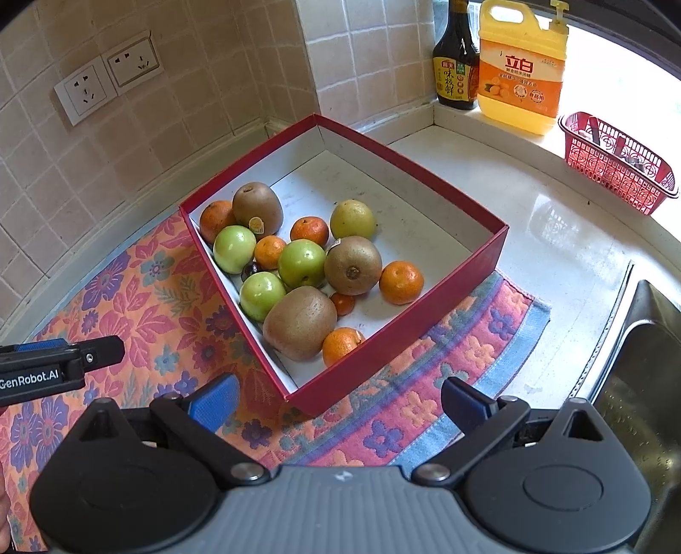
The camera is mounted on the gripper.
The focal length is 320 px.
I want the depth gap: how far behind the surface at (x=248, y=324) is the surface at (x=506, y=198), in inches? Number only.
3.9

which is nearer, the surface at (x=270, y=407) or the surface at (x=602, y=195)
surface at (x=270, y=407)

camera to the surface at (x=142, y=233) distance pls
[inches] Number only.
17.9

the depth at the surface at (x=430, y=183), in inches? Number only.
11.3

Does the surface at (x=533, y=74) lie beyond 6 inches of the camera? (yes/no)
Yes

